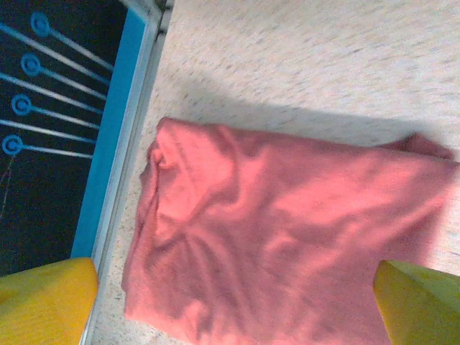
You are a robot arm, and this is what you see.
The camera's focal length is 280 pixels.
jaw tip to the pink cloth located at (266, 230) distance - 13.9 centimeters
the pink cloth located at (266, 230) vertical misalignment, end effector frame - down by 7.4 centimeters
